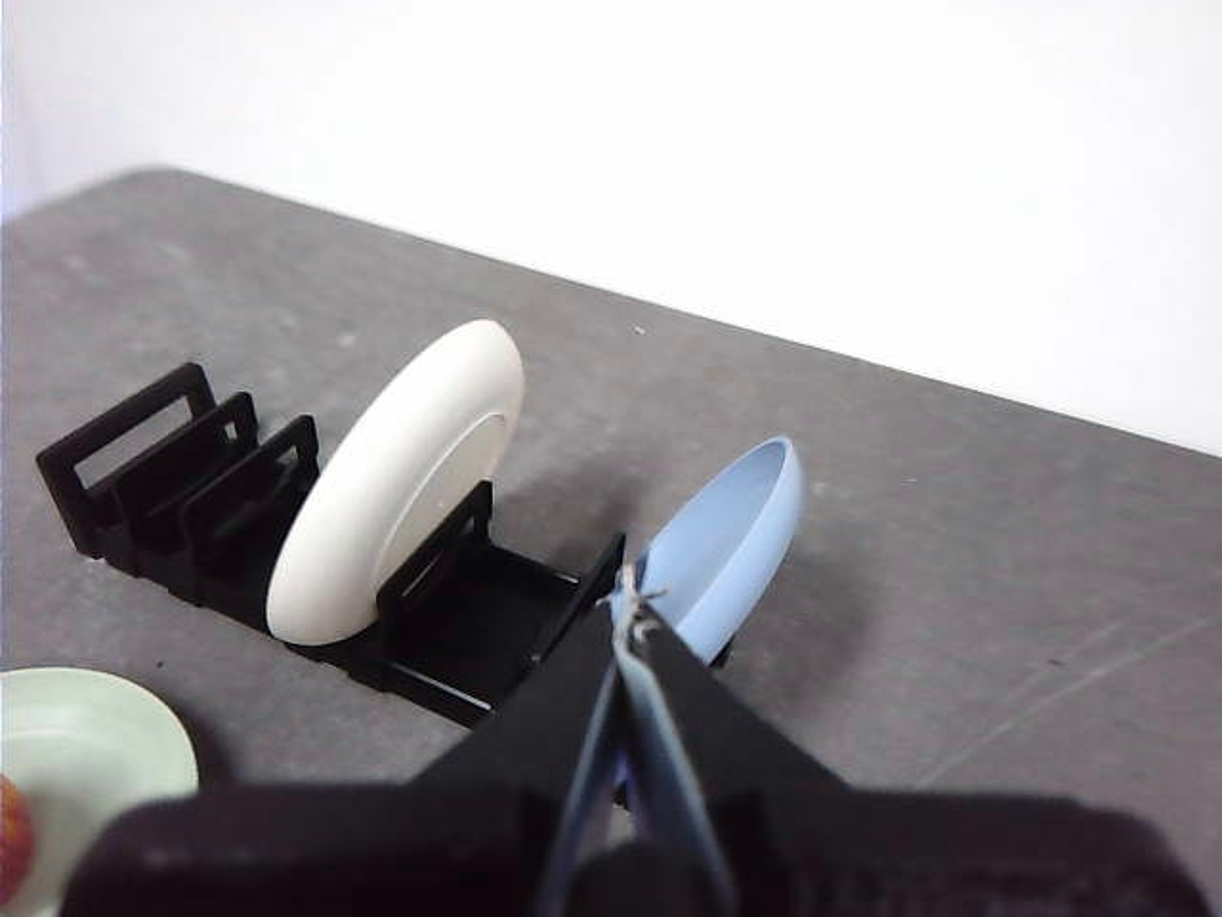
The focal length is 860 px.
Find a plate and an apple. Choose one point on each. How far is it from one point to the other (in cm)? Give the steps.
Plate: at (434, 434), depth ≈ 39.7 cm
Apple: at (14, 812), depth ≈ 36.9 cm
Offset across the image ≈ 23.9 cm
Depth offset = 39.7 - 36.9 = 2.8 cm
Total distance = sqrt(offset across the image^2 + depth offset^2) = sqrt(23.9^2 + 2.8^2) = 24.1 cm
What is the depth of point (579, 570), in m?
0.570
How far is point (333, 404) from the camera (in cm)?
68.6
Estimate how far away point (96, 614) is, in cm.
51.4
